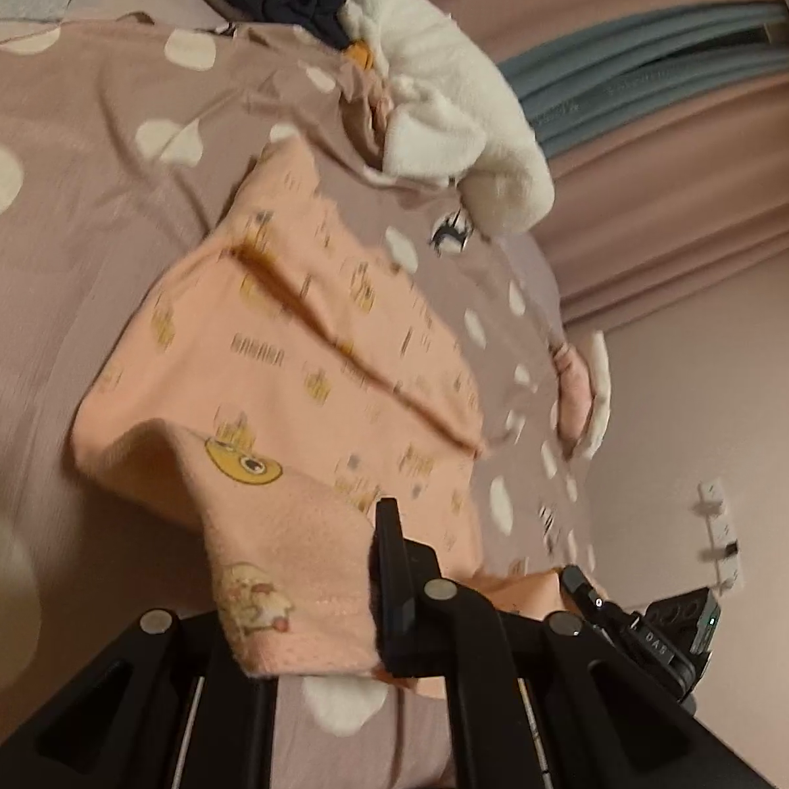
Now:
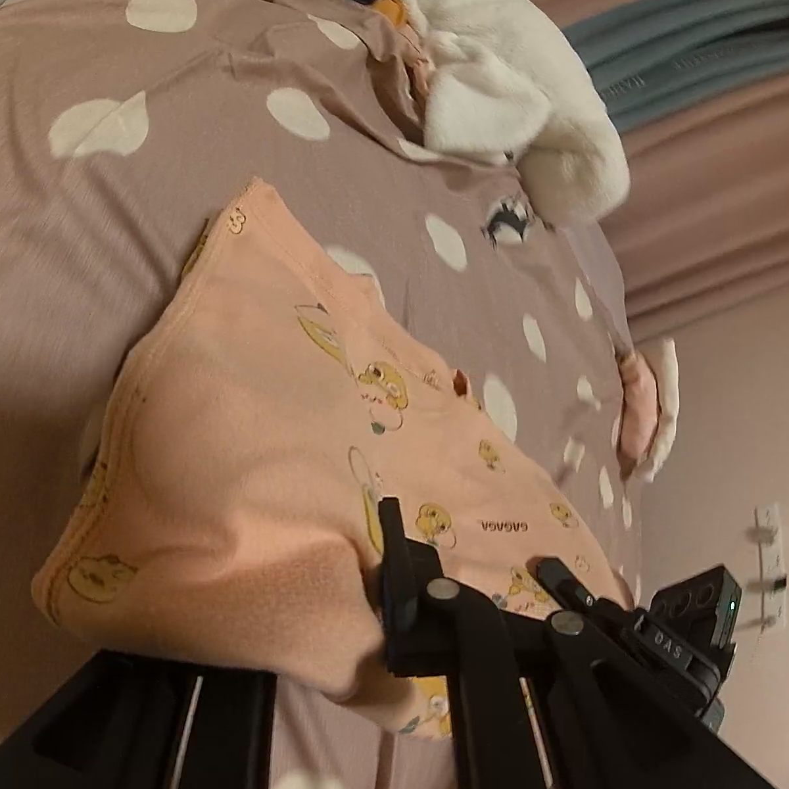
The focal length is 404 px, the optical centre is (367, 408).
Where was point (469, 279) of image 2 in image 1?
[420, 280]
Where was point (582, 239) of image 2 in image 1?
[515, 248]
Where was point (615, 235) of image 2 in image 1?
[552, 244]
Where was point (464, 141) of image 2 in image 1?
[416, 168]
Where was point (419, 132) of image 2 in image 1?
[379, 161]
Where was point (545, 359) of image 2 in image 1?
[485, 347]
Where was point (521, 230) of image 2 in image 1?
[461, 241]
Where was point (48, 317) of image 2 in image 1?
[159, 262]
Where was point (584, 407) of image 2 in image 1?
[522, 389]
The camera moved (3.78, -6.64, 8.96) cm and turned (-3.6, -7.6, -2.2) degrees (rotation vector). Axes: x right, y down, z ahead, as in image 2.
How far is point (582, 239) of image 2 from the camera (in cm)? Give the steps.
Same point in image 1: (515, 248)
Lens distortion: too large to triangulate
Depth by eye: about 84.5 cm
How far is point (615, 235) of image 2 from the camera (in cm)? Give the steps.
Same point in image 1: (552, 244)
Lens distortion: too large to triangulate
Depth by eye: about 115.9 cm
